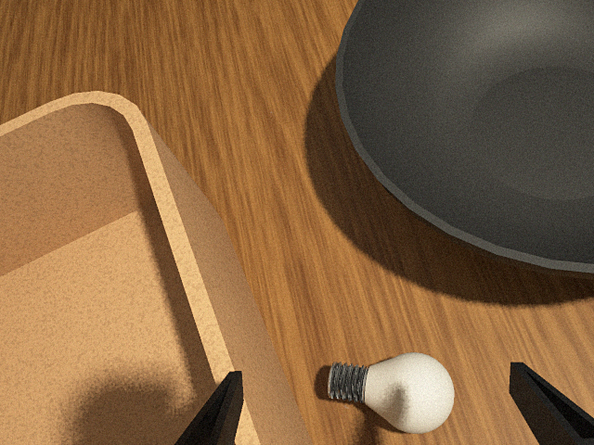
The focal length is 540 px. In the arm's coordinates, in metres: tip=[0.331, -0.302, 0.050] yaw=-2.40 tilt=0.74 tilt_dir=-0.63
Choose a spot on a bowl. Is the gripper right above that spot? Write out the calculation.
Bowl: at (547, 127)
Spot straight below the gripper: (405, 436)
Offset right in the image ≈ 0.077 m
Offset up in the image ≈ 0.129 m
Image right, in the arm's axes = (cos(yaw), sin(yaw)) = (cos(-2.40), sin(-2.40)) = (-0.737, -0.675)
Image up, in the arm's axes = (-sin(yaw), cos(yaw)) = (0.675, -0.737)
Move = offset right × image right + offset up × image up = 0.077 × (-0.737, -0.675) + 0.129 × (0.675, -0.737) = (0.030, -0.147) m
New position = tip + move = (0.331, -0.302) + (0.030, -0.147) = (0.361, -0.449) m
Distance to move = √(0.030² + (-0.147)²) = 0.150 m
Lined up (within 0.02 m)? 0.150 ≥ 0.02, so no
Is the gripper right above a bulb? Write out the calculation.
Bulb: at (398, 390)
Spot straight below the gripper: (405, 436)
Offset right in the image ≈ 0.000 m
Offset up in the image ≈ 0.011 m
Image right, in the arm's axes = (cos(yaw), sin(yaw)) = (cos(-2.40), sin(-2.40)) = (-0.737, -0.675)
Image up, in the arm's axes = (-sin(yaw), cos(yaw)) = (0.675, -0.737)
Move = offset right × image right + offset up × image up = 0.000 × (-0.737, -0.675) + 0.011 × (0.675, -0.737) = (0.007, -0.008) m
New position = tip + move = (0.331, -0.302) + (0.007, -0.008) = (0.338, -0.310) m
Distance to move = √(0.007² + (-0.008)²) = 0.011 m
Lined up (within 0.02 m)? 0.011 < 0.02, so yes
